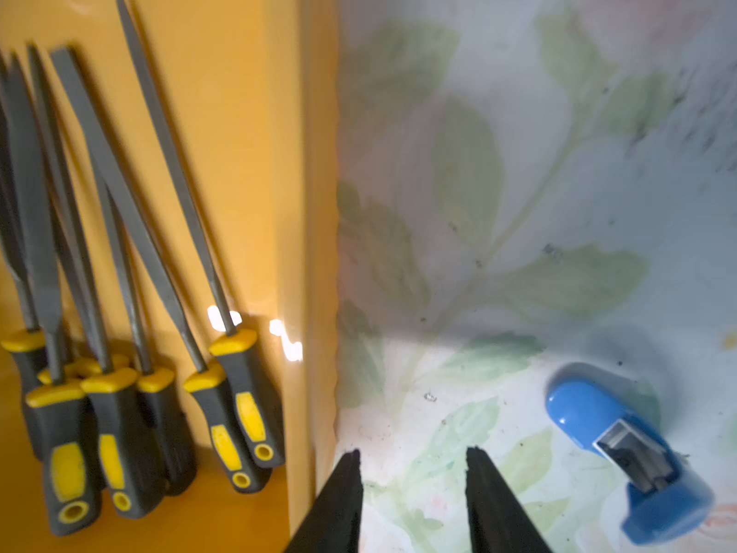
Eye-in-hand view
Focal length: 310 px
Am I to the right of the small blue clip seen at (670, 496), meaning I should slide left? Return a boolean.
false
